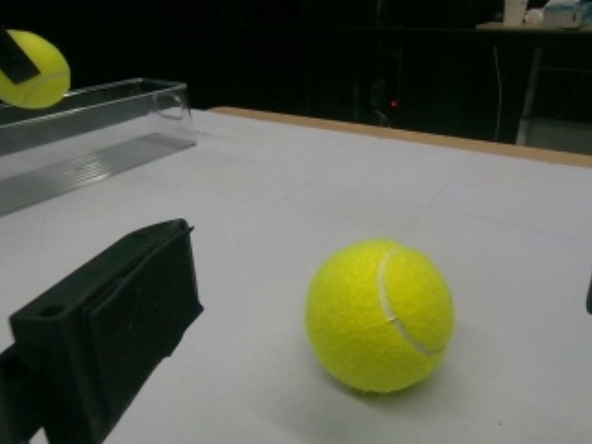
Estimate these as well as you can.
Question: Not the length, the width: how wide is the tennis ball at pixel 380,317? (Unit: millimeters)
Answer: Roughly 62mm

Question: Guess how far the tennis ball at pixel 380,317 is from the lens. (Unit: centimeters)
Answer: Roughly 15.1cm

